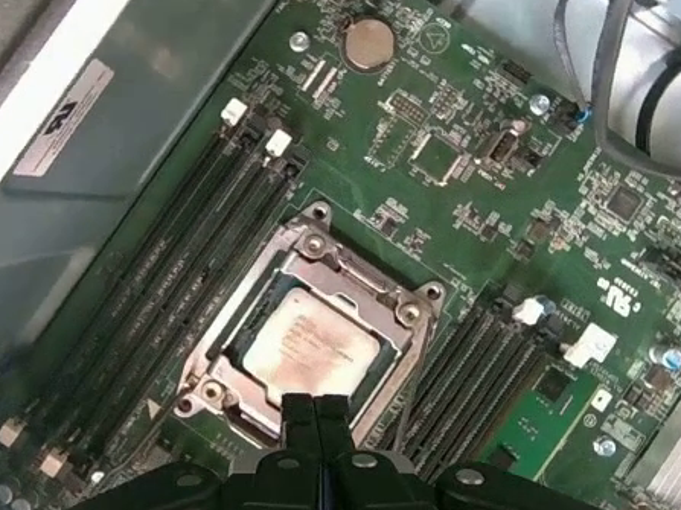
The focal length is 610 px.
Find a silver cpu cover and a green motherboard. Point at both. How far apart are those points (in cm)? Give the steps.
Silver cpu cover: pixel (316, 323), depth ≈ 23.4 cm
Green motherboard: pixel (460, 178), depth ≈ 24.4 cm
Difference across the image ≈ 8.2 cm
Depth difference = 24.4 − 23.4 = 1.0 cm
Total distance = √(difference across the image² + depth difference²) = √(8.2² + 1.0²) = 8.3 cm
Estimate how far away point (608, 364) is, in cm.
24.3
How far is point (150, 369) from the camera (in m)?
0.239
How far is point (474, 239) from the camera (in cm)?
24.4
